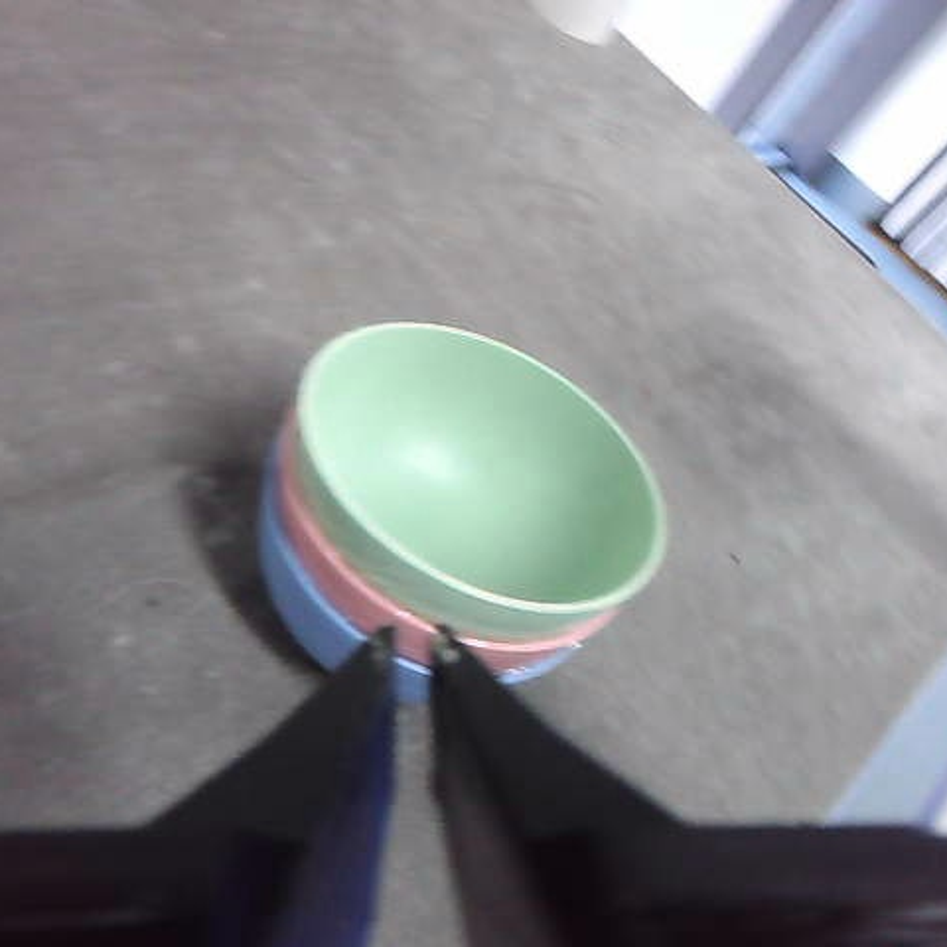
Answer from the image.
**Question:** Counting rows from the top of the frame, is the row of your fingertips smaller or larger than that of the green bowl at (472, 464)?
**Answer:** larger

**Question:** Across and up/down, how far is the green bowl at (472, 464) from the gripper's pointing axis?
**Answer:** right: 2.8 cm / down: 7.3 cm

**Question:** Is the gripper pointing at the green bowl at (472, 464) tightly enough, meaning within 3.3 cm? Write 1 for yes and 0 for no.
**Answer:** 0

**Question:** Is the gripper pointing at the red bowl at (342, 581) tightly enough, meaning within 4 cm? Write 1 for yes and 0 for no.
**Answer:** 0

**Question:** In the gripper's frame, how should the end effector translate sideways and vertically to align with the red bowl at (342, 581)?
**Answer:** left: 2.4 cm / down: 7.0 cm

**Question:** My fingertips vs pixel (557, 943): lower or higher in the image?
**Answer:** higher

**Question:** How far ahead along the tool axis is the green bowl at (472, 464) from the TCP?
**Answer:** 28.6 cm

